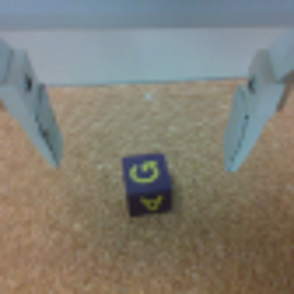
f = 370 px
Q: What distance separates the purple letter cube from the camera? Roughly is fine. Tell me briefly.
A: Seen from the camera, the purple letter cube lies at a depth of 11 inches.
